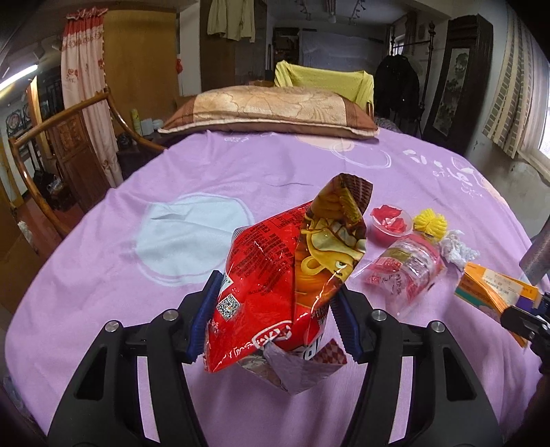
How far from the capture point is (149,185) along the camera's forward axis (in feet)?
0.988

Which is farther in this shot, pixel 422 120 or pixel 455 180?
pixel 422 120

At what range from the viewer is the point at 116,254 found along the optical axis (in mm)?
197

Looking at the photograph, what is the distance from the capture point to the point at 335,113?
0.493 metres

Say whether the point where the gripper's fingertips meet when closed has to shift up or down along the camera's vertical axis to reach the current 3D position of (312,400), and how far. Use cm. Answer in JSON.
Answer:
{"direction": "down", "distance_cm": 9.7}

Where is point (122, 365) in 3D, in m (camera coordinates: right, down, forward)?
(-0.053, 0.050, 0.046)

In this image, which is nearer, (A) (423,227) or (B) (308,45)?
(A) (423,227)

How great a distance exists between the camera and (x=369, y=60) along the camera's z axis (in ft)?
10.789

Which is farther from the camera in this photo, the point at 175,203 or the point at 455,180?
the point at 455,180

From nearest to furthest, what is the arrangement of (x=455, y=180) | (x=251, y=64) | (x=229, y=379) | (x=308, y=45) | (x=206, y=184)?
(x=229, y=379), (x=206, y=184), (x=455, y=180), (x=251, y=64), (x=308, y=45)

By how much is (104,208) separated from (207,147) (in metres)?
0.250

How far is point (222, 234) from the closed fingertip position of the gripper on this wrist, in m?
0.119

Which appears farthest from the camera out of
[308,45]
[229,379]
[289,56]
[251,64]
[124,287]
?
[289,56]

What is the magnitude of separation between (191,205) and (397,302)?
0.266 metres

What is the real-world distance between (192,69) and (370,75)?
1927 mm

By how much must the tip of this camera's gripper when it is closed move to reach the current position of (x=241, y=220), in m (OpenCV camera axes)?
(-0.042, -0.035, 0.126)

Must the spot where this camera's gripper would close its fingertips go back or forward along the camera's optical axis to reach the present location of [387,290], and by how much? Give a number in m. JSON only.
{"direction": "forward", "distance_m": 0.041}

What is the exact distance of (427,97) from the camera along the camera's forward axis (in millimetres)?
1510

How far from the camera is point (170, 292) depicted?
175 millimetres

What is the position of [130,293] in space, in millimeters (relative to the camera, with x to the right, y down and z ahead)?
(-145, 73, 166)

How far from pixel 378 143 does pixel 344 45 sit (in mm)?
4692

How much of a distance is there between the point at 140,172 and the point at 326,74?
110.8 centimetres

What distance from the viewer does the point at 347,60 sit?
3.465 metres

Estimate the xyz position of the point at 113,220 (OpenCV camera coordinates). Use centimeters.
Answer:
(-22.7, 0.0, 23.3)

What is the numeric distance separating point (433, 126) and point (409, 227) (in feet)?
6.683

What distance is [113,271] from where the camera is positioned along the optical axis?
181 millimetres

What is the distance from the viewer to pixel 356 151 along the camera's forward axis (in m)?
0.458
